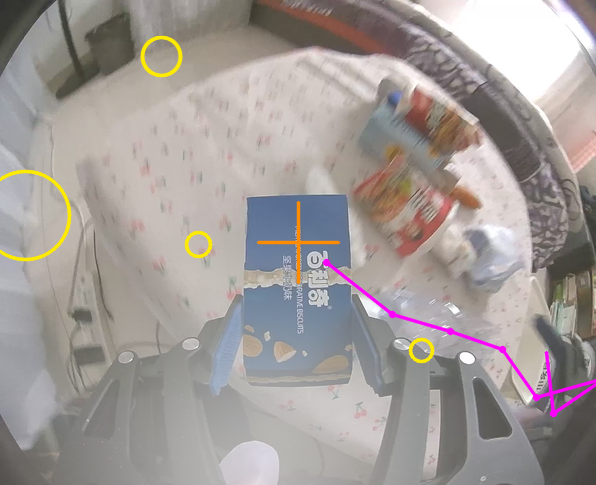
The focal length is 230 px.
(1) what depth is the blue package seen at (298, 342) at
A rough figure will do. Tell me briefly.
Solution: 10 cm or so.
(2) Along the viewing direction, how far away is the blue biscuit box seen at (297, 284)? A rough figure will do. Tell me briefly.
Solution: About 11 cm from the camera.
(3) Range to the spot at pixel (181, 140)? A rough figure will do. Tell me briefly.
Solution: That's 20 cm.
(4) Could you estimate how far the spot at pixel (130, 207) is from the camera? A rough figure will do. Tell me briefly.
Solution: The spot at pixel (130, 207) sits about 17 cm away.
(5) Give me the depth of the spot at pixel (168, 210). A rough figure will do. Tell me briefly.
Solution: Roughly 18 cm.
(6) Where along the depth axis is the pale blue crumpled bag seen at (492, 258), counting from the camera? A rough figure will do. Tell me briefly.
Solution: Its depth is about 18 cm.
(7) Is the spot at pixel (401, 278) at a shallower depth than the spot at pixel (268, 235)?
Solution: No.
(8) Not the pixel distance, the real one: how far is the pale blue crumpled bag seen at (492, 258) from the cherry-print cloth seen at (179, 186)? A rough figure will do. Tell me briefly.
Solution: Somewhere around 33 cm.
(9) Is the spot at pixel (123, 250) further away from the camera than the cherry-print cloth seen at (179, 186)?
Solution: No.
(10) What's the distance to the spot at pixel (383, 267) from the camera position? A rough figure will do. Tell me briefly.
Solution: That's 21 cm.
